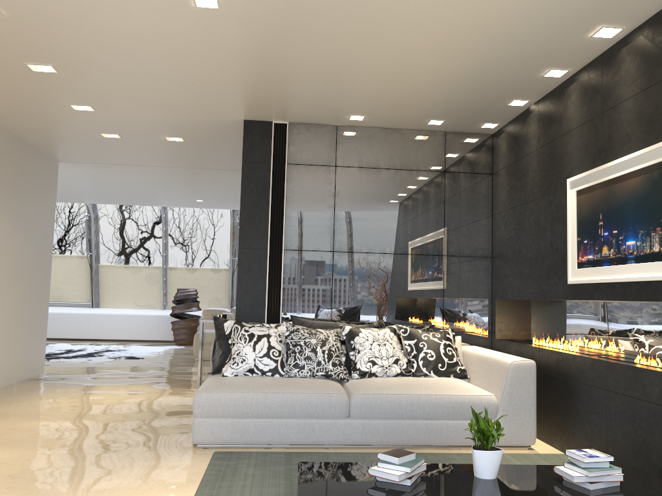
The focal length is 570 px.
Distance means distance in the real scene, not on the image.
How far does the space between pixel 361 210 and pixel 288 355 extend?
1690 millimetres

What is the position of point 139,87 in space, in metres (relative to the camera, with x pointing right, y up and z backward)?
(-1.66, 1.40, -4.98)

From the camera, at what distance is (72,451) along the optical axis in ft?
13.2

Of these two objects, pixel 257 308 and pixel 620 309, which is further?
pixel 257 308

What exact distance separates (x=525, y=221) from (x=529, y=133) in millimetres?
793

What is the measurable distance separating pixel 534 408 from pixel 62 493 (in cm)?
331

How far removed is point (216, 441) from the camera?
4.19 metres

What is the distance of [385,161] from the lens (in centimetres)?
592

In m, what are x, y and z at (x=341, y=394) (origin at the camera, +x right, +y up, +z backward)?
(0.08, -1.11, -4.32)

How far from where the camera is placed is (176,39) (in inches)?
158

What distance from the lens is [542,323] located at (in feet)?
18.3

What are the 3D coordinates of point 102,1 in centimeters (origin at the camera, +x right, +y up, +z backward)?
(-140, 151, -352)

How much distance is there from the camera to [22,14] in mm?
3716

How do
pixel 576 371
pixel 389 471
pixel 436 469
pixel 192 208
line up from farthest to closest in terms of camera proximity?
pixel 192 208, pixel 576 371, pixel 436 469, pixel 389 471

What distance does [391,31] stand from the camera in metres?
3.80

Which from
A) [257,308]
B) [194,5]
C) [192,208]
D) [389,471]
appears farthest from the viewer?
[192,208]

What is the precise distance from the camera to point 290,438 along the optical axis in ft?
13.9

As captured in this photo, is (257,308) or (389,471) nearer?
(389,471)

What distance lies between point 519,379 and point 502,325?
4.60 ft

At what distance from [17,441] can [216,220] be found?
361 inches

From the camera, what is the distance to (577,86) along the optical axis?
4.35 m

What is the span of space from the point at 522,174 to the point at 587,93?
1.17 meters
